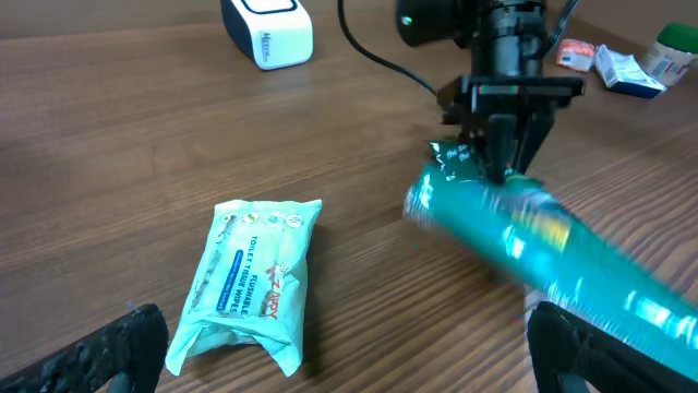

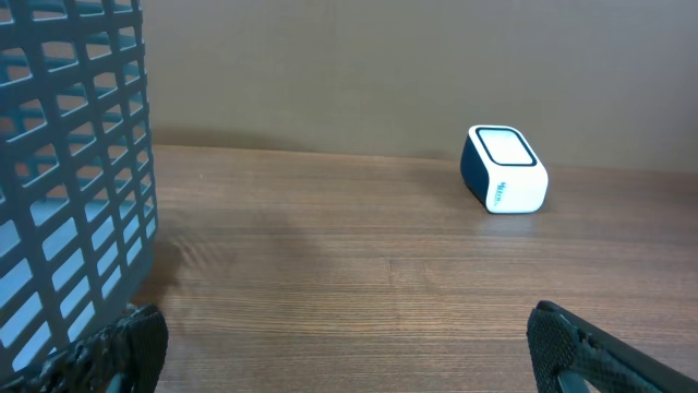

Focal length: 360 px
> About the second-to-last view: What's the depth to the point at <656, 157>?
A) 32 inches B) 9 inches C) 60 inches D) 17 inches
D
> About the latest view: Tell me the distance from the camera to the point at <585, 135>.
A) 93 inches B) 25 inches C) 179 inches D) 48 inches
B
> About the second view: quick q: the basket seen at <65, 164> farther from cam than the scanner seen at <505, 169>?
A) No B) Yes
A
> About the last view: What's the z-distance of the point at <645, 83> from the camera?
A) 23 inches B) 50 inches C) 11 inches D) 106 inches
A
